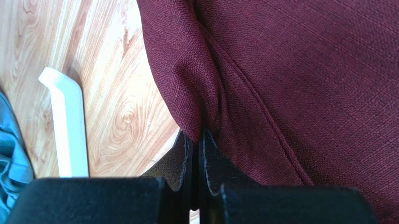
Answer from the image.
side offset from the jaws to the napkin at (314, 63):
right 5.8cm
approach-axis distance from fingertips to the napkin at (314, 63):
1.1cm
